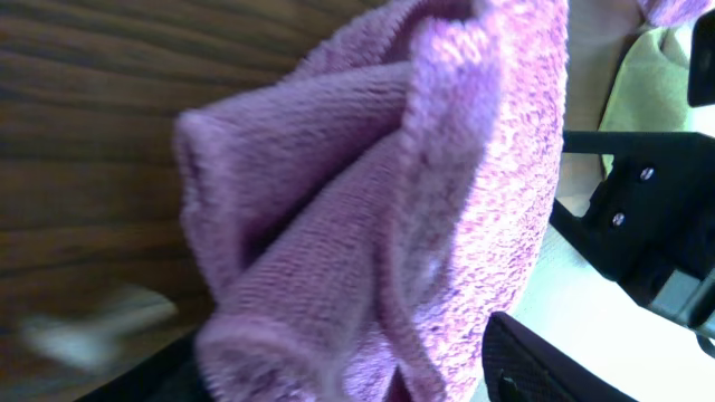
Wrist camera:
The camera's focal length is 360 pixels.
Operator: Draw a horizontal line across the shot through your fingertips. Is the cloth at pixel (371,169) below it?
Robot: no
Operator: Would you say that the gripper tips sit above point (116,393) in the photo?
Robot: yes
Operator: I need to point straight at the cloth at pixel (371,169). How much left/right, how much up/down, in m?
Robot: right 0.00 m, then up 0.04 m
